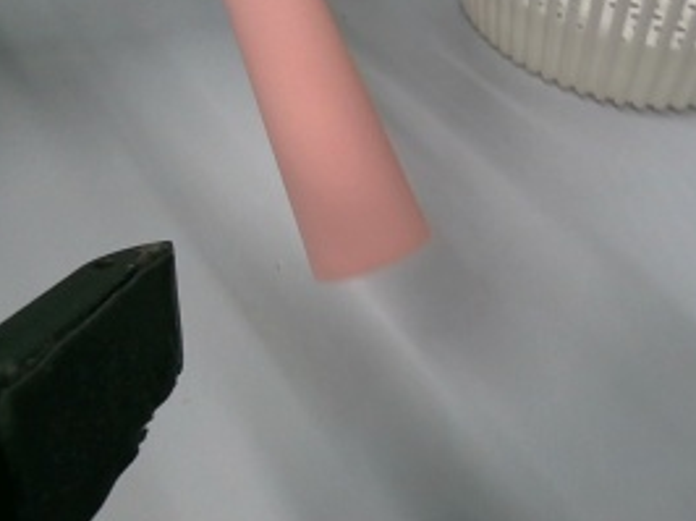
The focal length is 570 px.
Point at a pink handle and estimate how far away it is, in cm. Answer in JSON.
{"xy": [359, 218], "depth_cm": 12.7}
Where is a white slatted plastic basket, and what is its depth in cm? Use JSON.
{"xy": [692, 14], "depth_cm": 17.6}
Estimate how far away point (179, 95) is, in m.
0.246
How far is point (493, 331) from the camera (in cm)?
16.8
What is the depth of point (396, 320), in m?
0.173
